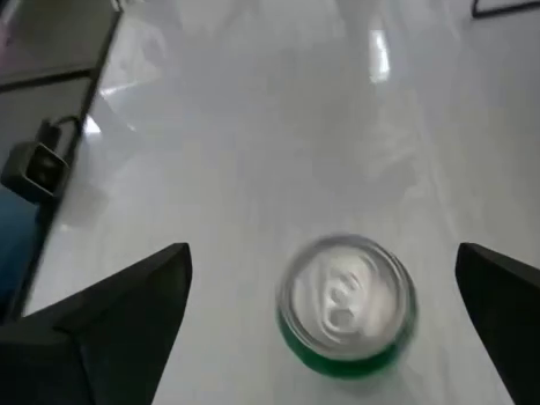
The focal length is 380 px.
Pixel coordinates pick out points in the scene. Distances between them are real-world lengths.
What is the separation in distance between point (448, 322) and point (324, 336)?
0.14 m

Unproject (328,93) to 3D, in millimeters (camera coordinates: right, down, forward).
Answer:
(63, -116, 391)

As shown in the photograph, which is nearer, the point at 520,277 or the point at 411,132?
the point at 520,277

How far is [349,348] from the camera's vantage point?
0.15 metres

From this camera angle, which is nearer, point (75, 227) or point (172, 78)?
point (75, 227)

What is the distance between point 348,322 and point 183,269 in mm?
87

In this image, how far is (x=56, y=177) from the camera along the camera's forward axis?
0.38m

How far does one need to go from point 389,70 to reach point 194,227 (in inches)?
10.15

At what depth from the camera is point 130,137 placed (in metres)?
0.43

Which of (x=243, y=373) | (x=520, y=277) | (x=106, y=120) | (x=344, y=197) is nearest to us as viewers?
(x=520, y=277)

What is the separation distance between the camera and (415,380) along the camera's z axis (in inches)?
9.56

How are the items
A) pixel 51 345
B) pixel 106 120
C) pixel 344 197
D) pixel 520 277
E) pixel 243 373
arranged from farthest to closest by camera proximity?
1. pixel 106 120
2. pixel 344 197
3. pixel 243 373
4. pixel 520 277
5. pixel 51 345

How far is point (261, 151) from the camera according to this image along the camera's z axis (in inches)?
14.72

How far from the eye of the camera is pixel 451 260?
0.904 feet

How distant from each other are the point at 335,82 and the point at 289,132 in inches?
3.12

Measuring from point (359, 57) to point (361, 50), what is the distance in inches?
0.44

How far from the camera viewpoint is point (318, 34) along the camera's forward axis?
1.451 feet

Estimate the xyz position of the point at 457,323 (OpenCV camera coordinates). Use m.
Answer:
(0.131, 0.085, 0.253)

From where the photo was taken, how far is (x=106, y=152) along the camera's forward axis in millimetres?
425

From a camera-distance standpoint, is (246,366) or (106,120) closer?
(246,366)

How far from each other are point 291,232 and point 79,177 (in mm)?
250

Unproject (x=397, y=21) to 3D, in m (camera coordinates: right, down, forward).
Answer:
(0.148, -0.210, 0.422)

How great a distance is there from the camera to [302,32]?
0.45m
